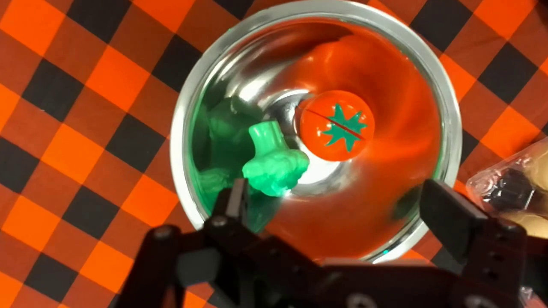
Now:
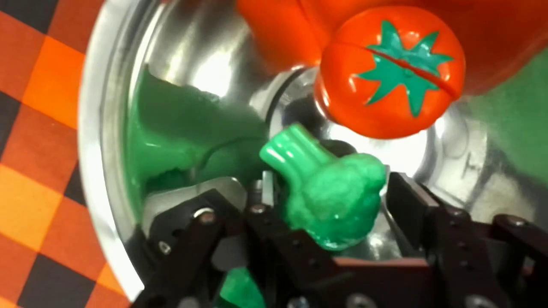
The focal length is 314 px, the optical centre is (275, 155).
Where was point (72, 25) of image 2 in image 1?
[127, 40]
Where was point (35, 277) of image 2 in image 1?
[77, 202]
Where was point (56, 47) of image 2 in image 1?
[114, 52]
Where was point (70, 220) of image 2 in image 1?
[107, 166]
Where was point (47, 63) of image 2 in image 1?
[106, 62]
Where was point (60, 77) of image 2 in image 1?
[114, 72]
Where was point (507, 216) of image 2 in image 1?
on the gripper
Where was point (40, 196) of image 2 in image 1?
[89, 148]
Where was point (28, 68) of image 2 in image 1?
[93, 63]
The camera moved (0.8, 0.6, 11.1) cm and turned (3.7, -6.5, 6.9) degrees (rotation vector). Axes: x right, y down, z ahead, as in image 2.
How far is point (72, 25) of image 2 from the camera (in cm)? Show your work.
Match in image 1: (127, 40)
Lens distortion: small
Without the rotation = (127, 40) rotated by (-3.7, 6.5, -6.9) degrees = (160, 82)
Parallax in x = 160 − 72 = 88 px
Pixels from centre = 160 − 275 = -115 px
Depth = (focal length × move right − pixels from centre × move ahead) / parallax = (314 × 0.8 − (-115) × 11.1) / 88 = (251.2 − (-1276.5)) / 88 = 1527.7 / 88 = 17.4 cm
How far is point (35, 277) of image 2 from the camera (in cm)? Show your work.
Match in image 1: (77, 202)
Lens distortion: small
Without the rotation = (77, 202) rotated by (-3.7, 6.5, -6.9) degrees = (129, 240)
Parallax in x = 129 − 35 = 94 px
Pixels from centre = 129 − 275 = -146 px
Depth = (focal length × move right − pixels from centre × move ahead) / parallax = (314 × 0.8 − (-146) × 11.1) / 94 = (251.2 − (-1620.6)) / 94 = 1871.8 / 94 = 19.9 cm
